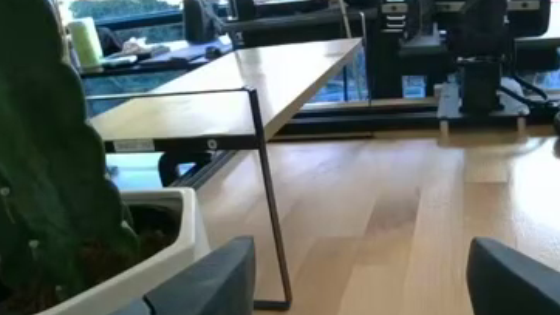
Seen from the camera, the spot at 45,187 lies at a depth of 24.4 cm.
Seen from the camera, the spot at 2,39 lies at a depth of 21.3 cm.
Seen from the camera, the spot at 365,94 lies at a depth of 114.1 cm.
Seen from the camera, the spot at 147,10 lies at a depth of 293.9 cm.
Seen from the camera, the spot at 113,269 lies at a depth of 26.4 cm.
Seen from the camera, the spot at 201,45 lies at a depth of 254.8 cm.
